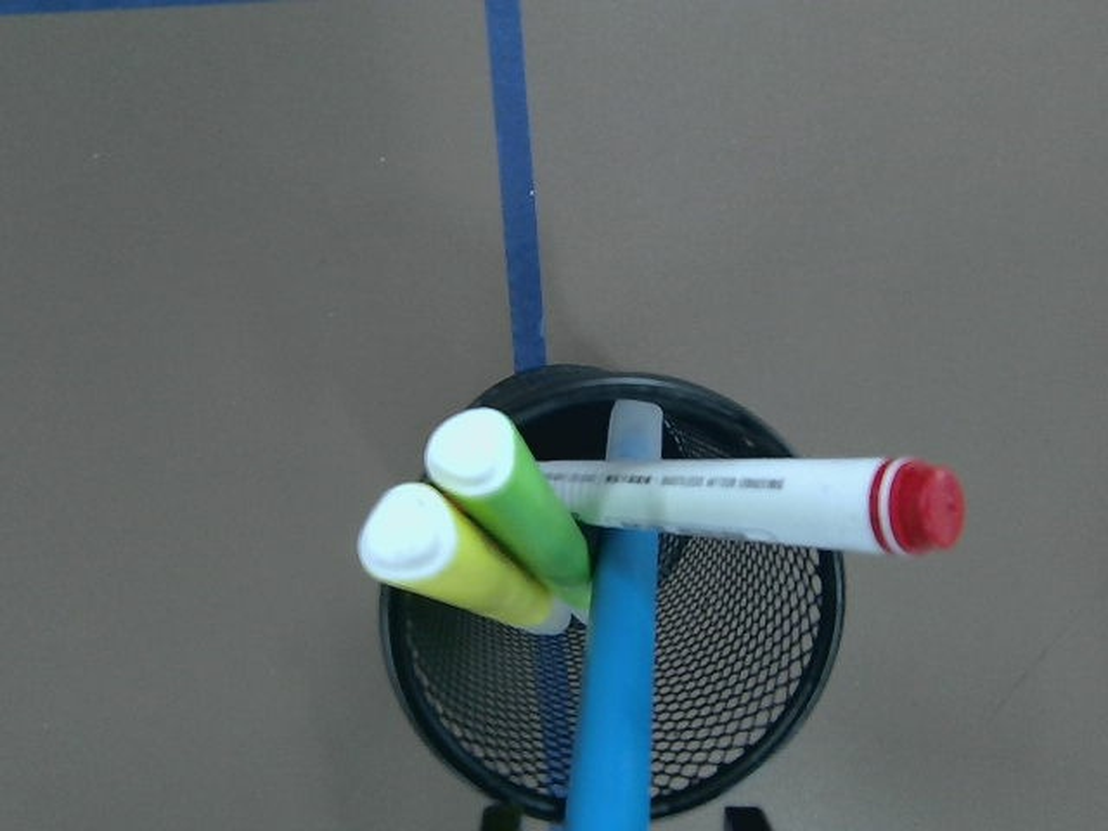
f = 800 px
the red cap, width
1.1 centimeters.
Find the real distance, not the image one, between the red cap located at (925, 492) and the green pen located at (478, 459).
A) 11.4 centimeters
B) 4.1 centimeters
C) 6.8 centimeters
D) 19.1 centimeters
C)
